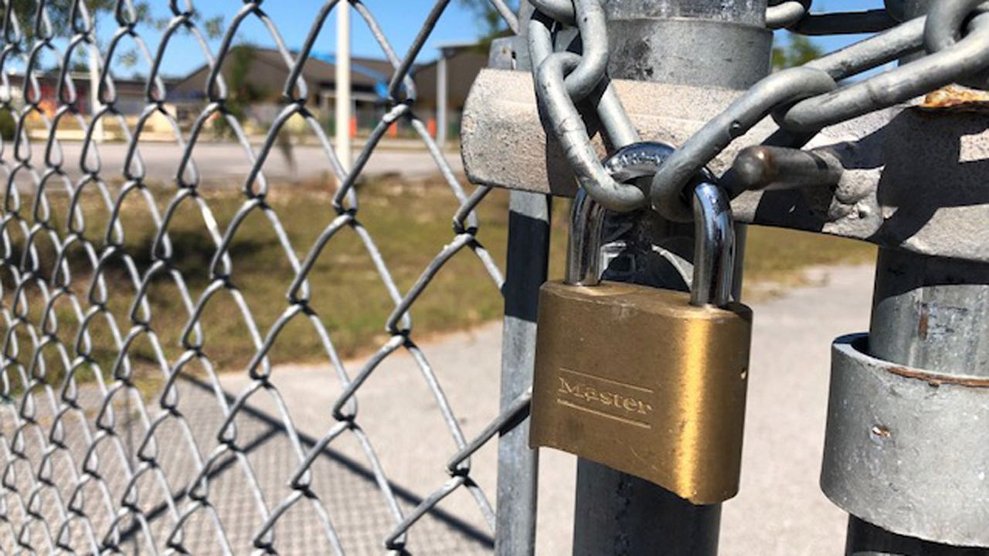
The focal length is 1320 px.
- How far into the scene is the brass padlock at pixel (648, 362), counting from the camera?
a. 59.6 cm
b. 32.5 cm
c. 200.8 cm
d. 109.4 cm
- b
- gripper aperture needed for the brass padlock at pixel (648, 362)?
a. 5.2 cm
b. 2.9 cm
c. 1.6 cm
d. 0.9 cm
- a
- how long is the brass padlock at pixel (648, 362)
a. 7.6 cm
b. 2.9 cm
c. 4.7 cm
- a
